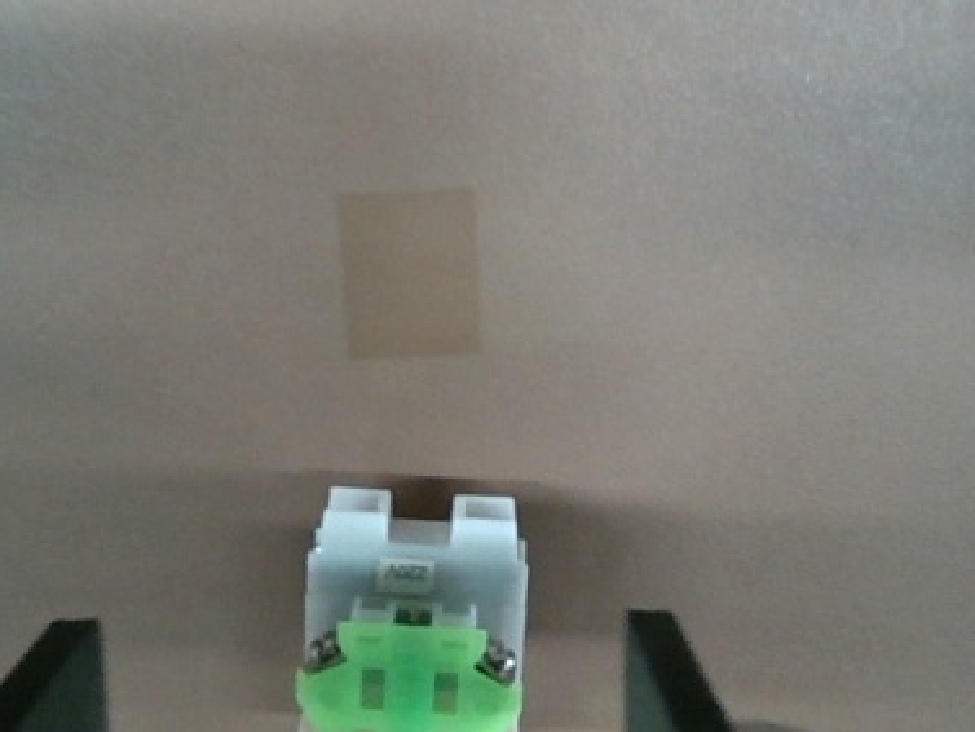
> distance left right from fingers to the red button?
right: 6 millimetres
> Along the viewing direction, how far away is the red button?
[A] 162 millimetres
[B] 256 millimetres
[A] 162 millimetres
